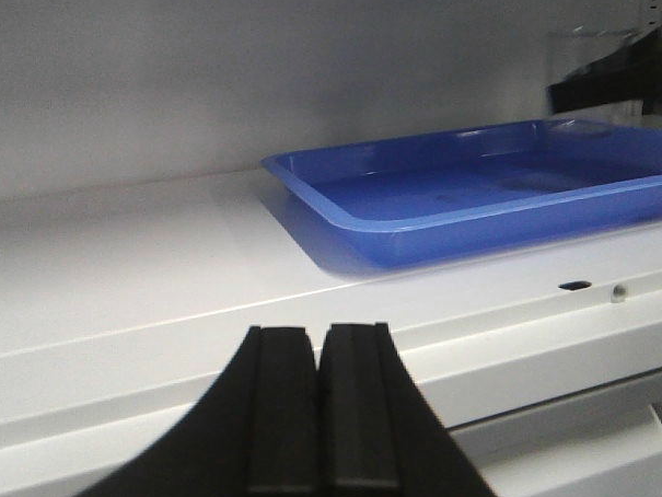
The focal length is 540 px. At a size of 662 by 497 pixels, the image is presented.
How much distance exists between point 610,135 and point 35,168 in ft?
1.836

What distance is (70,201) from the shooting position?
0.526 meters

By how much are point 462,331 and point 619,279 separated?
0.090 m

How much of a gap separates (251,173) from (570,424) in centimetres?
42.1

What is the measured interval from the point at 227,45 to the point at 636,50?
15.08 inches

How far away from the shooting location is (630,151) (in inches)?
18.80

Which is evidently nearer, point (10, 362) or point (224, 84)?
point (10, 362)

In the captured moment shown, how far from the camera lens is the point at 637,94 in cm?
37.5

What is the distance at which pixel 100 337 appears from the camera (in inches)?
10.24

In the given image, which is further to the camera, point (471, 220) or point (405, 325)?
point (471, 220)

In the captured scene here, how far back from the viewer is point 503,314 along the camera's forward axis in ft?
0.827

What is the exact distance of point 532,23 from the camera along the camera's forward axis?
67.3 cm

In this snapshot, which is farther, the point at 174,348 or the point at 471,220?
the point at 471,220

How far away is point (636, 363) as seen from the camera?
0.249 m

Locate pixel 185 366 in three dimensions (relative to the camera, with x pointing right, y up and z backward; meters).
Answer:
(-0.062, -0.050, -0.231)

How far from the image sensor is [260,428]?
8.1 cm

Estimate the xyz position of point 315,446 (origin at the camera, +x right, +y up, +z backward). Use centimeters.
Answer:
(-0.2, -2.8, -7.8)

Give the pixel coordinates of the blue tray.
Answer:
(472, 199)
